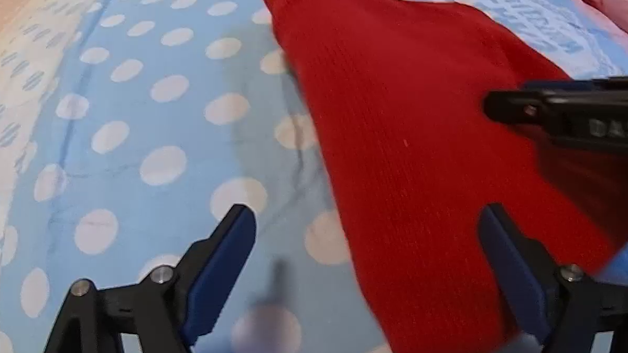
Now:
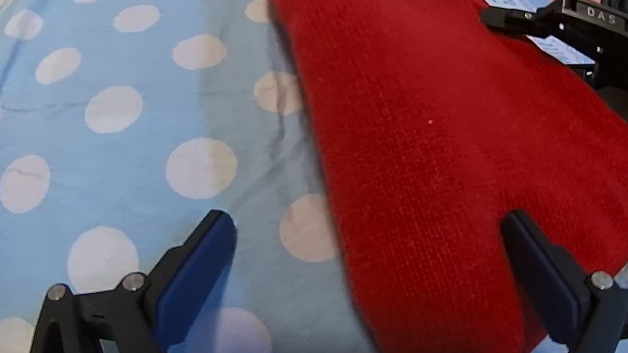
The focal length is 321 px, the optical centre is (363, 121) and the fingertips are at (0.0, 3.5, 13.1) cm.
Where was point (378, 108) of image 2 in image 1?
[364, 136]
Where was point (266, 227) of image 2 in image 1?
[293, 240]
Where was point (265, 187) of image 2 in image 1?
[290, 210]
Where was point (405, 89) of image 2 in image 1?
[385, 118]
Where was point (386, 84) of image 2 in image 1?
[371, 115]
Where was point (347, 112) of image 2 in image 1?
[341, 142]
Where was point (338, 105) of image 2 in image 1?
[334, 137]
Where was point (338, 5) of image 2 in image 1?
[330, 51]
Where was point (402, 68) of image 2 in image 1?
[385, 101]
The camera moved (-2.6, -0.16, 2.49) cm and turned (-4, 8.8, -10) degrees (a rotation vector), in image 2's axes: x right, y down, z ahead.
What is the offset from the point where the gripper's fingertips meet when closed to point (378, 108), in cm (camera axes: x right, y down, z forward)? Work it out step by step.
In image 1: (364, 136)
Lens distortion: small
With the camera's turn undone = (364, 136) rotated by (4, -8.8, 10) degrees = (314, 109)
Shift in x = 314 - 378 = -64 px
Pixels from centre = 314 - 363 = -49 px
Depth = (focal length * move right - pixels from centre * move ahead) / shift = (321 * (-2.6) - (-49) * 2.49) / (-64) = (-834.6 - (-122.01)) / (-64) = -712.59 / (-64) = 11.1 cm
Right of the camera = (x - centre x) * depth / focal length = (378 - 363) * 11.1 / 321 = 0.5 cm
Down from the camera = (y - centre y) * depth / focal length = (108 - 121) * 11.1 / 321 = -0.4 cm
From the fingertips = (right, down, depth) - fingertips = (0.5, -0.4, 11.1) - (0.0, 3.5, 13.1) = (0.5, -3.9, -2.0) cm
If I closed now, would that point be between the fingertips? no
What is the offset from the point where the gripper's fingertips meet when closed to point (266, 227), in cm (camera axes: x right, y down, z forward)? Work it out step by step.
In image 1: (293, 240)
Lens distortion: small
With the camera's turn undone = (293, 240) rotated by (4, -8.8, 10) degrees = (223, 202)
Shift in x = 223 - 266 = -43 px
Pixels from centre = 223 - 363 = -140 px
Depth = (focal length * move right - pixels from centre * move ahead) / shift = (321 * (-2.6) - (-140) * 2.49) / (-43) = (-834.6 - (-348.6)) / (-43) = -486 / (-43) = 11.3 cm
Right of the camera: about -3.7 cm
Down from the camera: about 4.0 cm
From the fingertips = (right, down, depth) - fingertips = (-3.7, 4.0, 11.3) - (0.0, 3.5, 13.1) = (-3.7, 0.5, -1.8) cm
If I closed now, would that point be between the fingertips? maybe
